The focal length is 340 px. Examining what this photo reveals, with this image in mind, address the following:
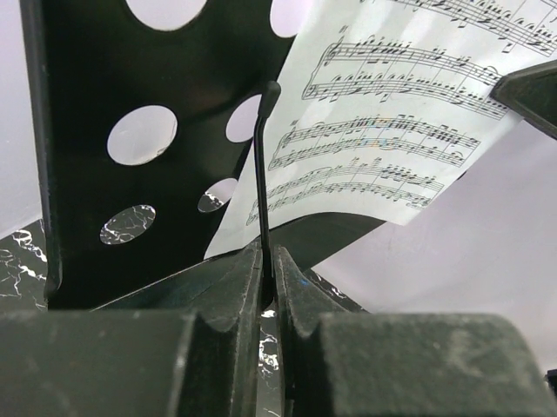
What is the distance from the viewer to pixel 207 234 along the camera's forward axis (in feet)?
0.567

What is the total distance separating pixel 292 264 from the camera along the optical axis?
4.59 inches

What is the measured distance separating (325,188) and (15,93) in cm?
52.3

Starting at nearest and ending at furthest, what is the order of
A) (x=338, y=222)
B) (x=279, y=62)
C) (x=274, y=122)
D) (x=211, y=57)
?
(x=211, y=57) → (x=279, y=62) → (x=274, y=122) → (x=338, y=222)

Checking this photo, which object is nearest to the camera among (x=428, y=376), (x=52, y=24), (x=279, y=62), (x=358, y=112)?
(x=428, y=376)

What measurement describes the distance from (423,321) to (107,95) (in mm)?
82

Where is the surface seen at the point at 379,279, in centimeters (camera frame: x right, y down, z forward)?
(25.1, 16.0, 79.8)

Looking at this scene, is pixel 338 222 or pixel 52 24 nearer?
pixel 52 24

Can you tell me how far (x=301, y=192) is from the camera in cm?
21.1

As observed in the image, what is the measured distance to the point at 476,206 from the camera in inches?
23.68

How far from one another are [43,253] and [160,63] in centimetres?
67.4

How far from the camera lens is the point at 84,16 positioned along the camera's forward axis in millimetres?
65

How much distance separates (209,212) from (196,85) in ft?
0.235

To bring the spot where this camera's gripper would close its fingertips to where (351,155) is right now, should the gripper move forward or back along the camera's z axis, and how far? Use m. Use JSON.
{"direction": "forward", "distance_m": 0.063}

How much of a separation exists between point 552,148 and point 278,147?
0.546m

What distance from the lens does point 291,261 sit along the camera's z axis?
0.119m

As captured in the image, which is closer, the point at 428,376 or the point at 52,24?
the point at 428,376

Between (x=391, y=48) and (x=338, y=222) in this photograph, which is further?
(x=338, y=222)

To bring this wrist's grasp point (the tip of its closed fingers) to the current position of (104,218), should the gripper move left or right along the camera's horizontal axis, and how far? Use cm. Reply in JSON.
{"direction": "left", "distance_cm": 5.5}

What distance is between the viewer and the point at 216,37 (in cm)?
8.9

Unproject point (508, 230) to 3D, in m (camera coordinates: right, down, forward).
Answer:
(0.420, 0.034, 0.598)

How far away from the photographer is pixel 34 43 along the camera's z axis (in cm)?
6.5

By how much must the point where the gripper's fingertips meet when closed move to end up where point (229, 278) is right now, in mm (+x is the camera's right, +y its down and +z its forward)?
(-11, 2, -47)

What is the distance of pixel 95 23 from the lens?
0.221 ft

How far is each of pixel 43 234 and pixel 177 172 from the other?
26.04 inches

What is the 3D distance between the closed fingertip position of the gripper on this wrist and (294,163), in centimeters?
5.3

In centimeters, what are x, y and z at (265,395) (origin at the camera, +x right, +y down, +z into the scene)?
(-1.1, 33.1, 60.7)
